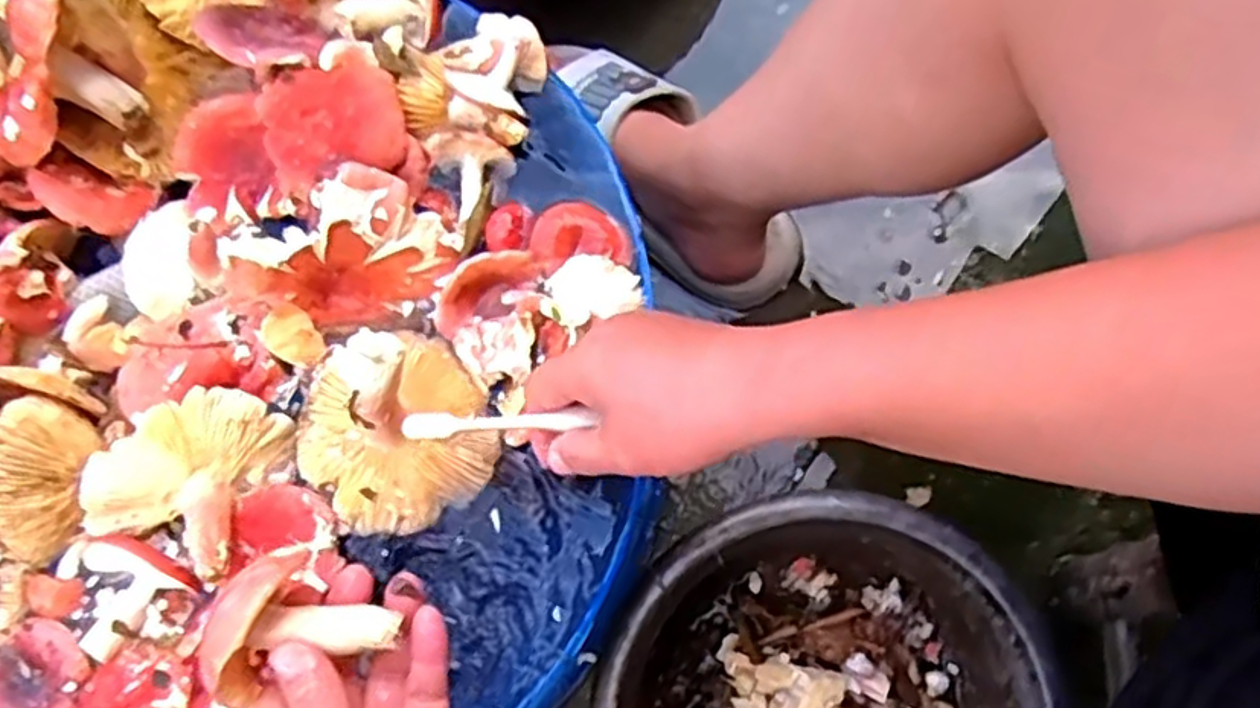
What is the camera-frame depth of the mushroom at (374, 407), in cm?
48.5
